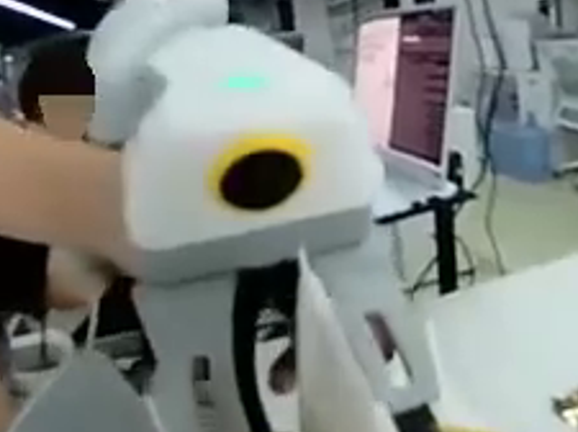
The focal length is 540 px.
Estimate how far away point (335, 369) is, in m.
0.092
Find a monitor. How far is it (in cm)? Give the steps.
Location: (404, 47)
Opposite edges: (399, 156), (406, 9)
Span in pixels = √((406 − 399)² + (156 − 9)²) = 147 px
Real span ≈ 21.8 cm
Distance from the camera = focal length × real span / span in pixels = 540 × 21.8 / 147 = 80.1 cm
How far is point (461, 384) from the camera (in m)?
0.511
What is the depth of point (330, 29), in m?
4.657
